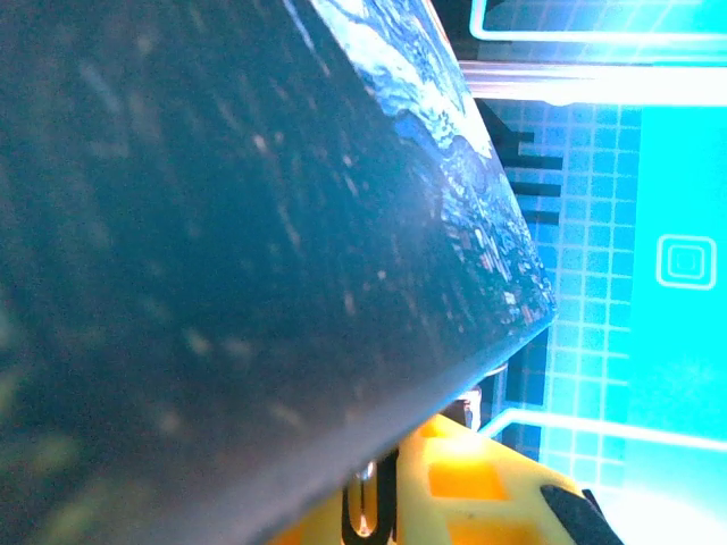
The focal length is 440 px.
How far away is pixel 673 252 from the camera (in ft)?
2.049

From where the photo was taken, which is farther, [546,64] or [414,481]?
[546,64]

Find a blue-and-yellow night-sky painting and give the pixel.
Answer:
(454,148)

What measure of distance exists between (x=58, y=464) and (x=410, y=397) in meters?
0.041

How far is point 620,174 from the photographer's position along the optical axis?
0.651 meters

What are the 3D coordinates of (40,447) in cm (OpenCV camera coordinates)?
(-2.3, 1.2, 3.1)

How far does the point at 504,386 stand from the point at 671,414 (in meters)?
0.222

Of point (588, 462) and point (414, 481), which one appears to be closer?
point (414, 481)

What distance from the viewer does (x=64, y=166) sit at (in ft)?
0.110

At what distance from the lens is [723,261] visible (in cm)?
61.2

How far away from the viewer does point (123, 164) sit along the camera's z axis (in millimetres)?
37

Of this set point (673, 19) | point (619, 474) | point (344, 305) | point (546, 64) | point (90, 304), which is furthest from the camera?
point (546, 64)

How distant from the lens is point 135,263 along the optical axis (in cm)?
3.6

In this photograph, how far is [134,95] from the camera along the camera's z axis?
39 mm

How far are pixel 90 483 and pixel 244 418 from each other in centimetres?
1.2

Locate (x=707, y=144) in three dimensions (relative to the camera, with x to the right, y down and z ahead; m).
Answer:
(0.499, -0.185, 0.635)

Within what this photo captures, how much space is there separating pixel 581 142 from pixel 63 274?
751mm

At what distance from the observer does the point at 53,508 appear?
3.1cm
